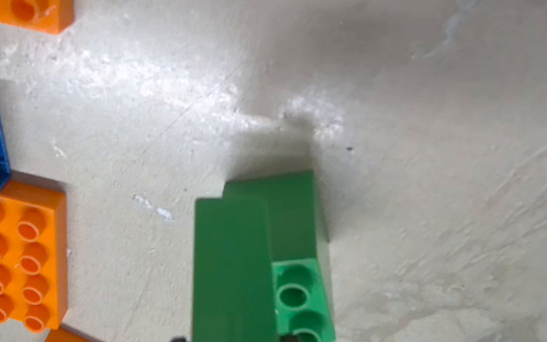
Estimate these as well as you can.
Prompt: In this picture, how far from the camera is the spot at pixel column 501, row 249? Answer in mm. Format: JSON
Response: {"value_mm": 168}

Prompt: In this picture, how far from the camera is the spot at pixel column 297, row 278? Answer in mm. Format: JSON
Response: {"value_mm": 127}

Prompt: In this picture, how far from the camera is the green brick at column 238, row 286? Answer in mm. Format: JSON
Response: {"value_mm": 86}

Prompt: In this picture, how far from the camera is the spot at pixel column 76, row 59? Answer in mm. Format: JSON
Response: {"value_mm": 137}

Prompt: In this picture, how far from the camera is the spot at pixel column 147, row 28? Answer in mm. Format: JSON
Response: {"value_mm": 131}

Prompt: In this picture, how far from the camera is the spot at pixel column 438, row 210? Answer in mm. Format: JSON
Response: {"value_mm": 160}

